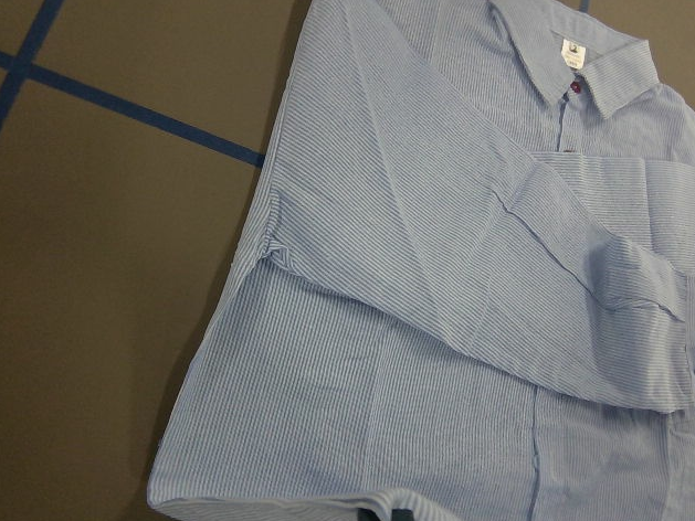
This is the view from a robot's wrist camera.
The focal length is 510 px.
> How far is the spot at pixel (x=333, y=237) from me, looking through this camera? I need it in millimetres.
356
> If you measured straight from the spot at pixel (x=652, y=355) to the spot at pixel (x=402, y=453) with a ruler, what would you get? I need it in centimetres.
23.6
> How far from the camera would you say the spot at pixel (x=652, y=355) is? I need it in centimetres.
42.6
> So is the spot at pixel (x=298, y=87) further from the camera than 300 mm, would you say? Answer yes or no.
Yes
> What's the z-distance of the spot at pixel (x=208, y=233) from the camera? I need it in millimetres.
332
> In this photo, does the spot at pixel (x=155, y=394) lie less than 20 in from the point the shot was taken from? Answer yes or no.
Yes
